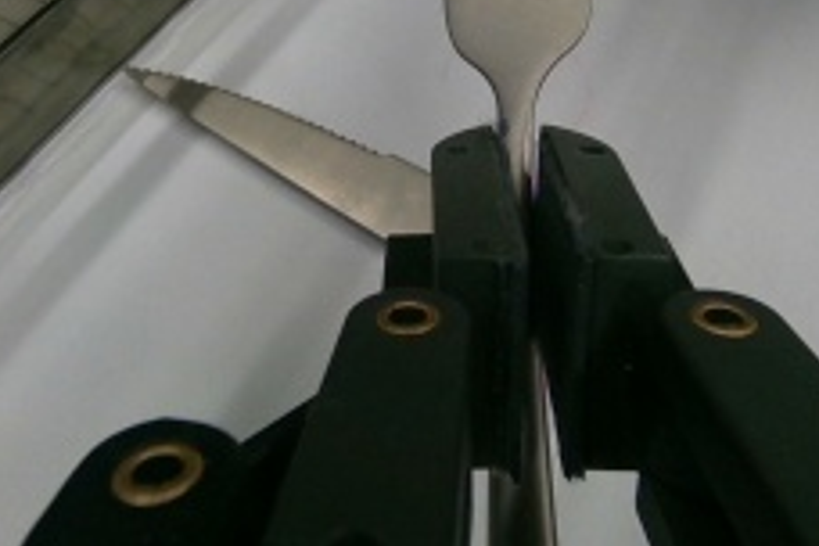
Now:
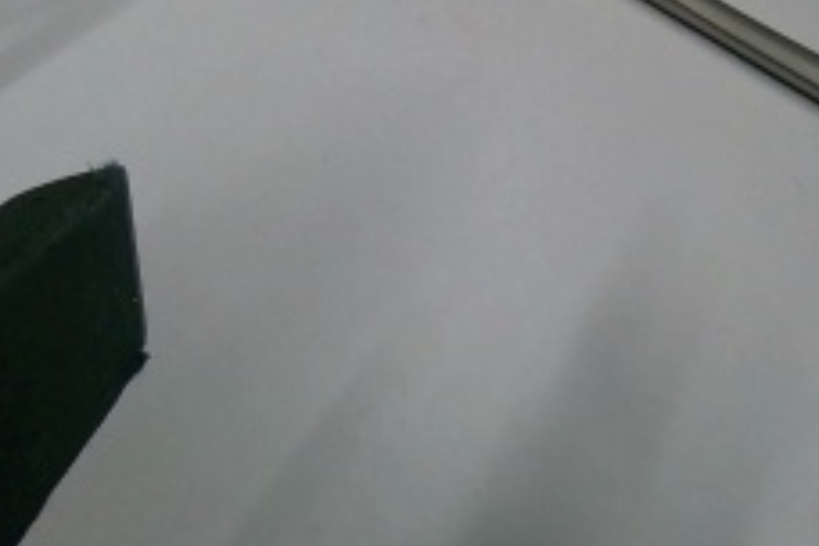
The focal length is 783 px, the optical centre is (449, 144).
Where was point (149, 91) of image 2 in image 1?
out of view
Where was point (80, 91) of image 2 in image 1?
out of view
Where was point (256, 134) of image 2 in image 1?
out of view
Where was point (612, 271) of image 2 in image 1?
out of view
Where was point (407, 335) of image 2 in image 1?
out of view
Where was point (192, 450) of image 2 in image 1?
out of view
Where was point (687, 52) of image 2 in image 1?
hidden
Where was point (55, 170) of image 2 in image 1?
out of view
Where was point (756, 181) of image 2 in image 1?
out of view
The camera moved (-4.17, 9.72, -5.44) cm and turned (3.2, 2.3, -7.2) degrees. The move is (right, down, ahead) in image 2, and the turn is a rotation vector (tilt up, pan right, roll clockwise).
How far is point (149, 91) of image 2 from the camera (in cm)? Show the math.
Same point in image 1: out of view, so can't triangulate
Depth by eye ≈ 17.4 cm
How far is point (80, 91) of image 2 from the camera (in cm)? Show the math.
Same point in image 1: out of view, so can't triangulate
Depth by eye ≈ 17.1 cm
